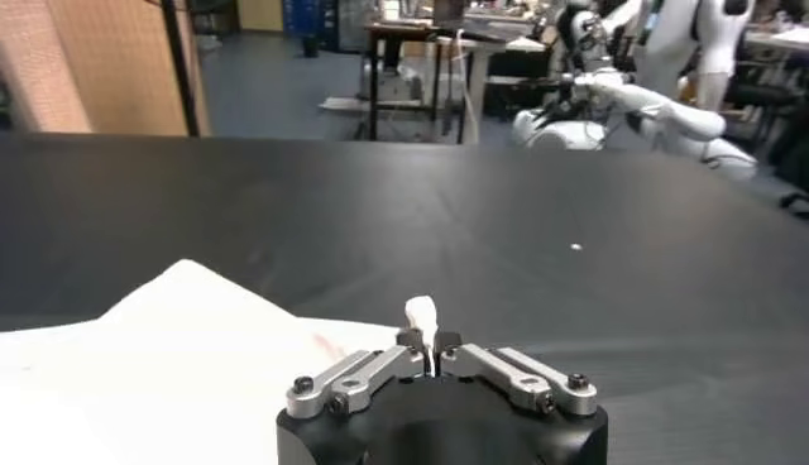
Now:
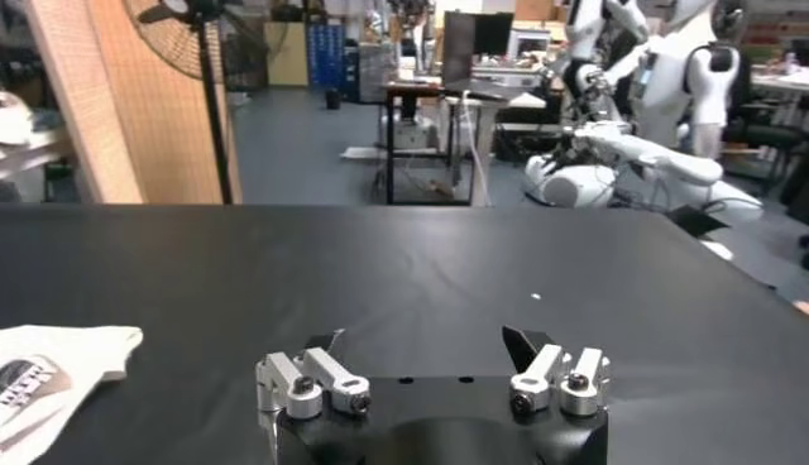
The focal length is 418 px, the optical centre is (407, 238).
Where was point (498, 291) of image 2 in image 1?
[527, 239]
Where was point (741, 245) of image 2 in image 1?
hidden
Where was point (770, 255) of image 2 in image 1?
hidden
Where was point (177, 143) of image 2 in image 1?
[137, 82]
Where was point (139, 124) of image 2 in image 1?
[91, 58]
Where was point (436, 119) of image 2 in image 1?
[421, 70]
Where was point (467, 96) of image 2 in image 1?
[460, 36]
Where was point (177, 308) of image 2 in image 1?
[115, 257]
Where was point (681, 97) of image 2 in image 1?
[688, 44]
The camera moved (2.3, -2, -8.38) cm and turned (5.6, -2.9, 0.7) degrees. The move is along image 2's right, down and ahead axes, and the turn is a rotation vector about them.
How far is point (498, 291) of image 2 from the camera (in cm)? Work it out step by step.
Match in image 1: (527, 239)
Lens distortion: small
Without the rotation = (527, 239) rotated by (-5.6, 2.9, -0.7) degrees = (551, 279)
Disparity in x = 551 - 498 = 53 px
Pixels from centre = 551 - 407 = 144 px
Depth = (focal length * move right - pixels from centre * move ahead) / disparity = (418 * 2.3 - 144 * (-8.38)) / 53 = (961.4 - (-1206.72)) / 53 = 2168.12 / 53 = 40.9 cm
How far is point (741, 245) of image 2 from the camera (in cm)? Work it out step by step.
Match in image 1: hidden, so can't triangulate
Depth by eye ≈ 239.1 cm
